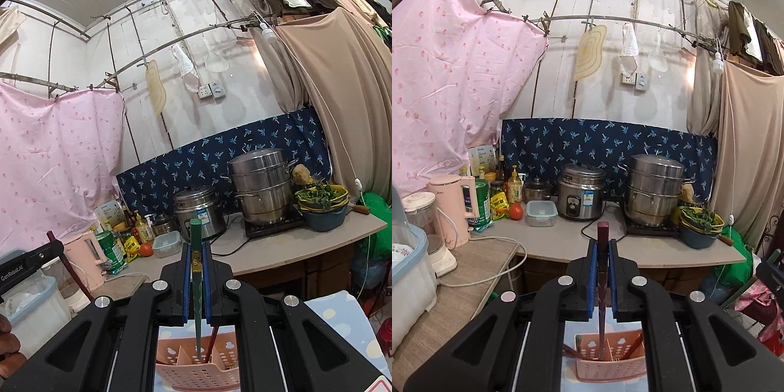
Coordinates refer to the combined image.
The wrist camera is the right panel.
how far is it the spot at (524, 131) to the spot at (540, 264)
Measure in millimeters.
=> about 811 millimeters
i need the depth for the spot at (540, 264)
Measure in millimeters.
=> about 817 millimeters
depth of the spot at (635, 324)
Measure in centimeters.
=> about 42.1 centimeters
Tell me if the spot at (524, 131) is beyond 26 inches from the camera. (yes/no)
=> yes
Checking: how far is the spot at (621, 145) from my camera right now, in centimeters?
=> about 110.2 centimeters
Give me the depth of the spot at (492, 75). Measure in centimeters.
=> about 76.5 centimeters
